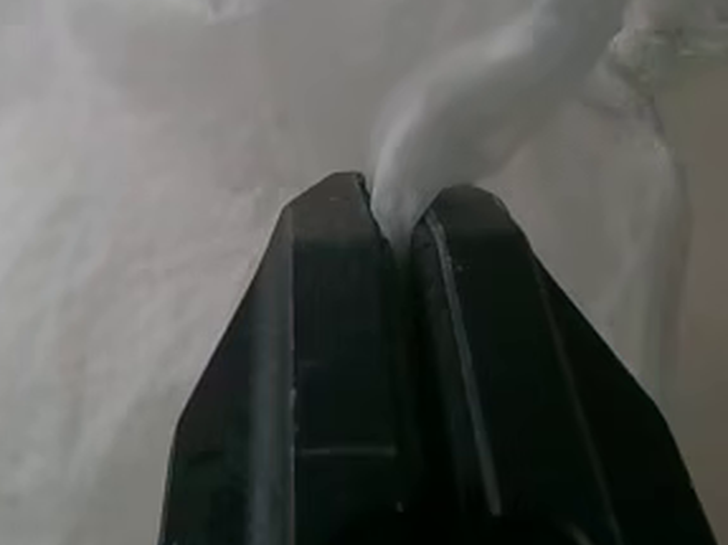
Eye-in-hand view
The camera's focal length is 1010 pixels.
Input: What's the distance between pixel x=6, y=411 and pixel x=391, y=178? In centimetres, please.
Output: About 4.9 centimetres.
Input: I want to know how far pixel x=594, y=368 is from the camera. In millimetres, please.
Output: 70 millimetres from the camera.
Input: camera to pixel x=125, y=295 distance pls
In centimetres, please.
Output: Pixel x=125, y=295 sits about 11.3 centimetres away.
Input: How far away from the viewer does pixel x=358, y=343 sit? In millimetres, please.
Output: Roughly 68 millimetres from the viewpoint.
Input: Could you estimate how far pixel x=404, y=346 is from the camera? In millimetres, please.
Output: About 71 millimetres.
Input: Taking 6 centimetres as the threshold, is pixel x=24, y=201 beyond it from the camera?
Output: Yes.
